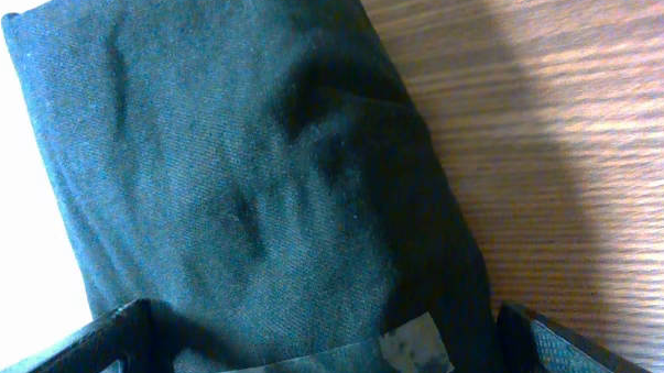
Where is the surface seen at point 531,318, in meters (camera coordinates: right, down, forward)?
(0.046, 0.030, 0.081)

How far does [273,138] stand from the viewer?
0.283 feet

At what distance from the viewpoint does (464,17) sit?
115mm

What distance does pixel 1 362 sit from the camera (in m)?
0.20

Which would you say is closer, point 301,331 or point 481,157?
point 301,331

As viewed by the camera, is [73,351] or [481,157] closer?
[73,351]

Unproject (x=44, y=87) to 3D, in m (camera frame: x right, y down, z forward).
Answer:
(-0.088, -0.030, 0.109)

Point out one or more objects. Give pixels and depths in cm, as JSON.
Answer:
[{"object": "black garment", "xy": [237, 190], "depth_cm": 8.8}]

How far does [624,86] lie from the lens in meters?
0.09

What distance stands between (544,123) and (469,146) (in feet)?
0.07

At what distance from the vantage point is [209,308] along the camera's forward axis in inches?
3.50

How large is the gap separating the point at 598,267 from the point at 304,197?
0.257 feet

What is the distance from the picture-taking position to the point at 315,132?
0.09 metres

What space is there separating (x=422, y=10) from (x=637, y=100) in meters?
0.07

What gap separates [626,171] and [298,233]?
0.278 ft

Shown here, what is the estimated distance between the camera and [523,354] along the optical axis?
84 millimetres

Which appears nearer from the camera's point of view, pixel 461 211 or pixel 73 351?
pixel 73 351

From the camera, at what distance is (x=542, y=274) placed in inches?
3.83
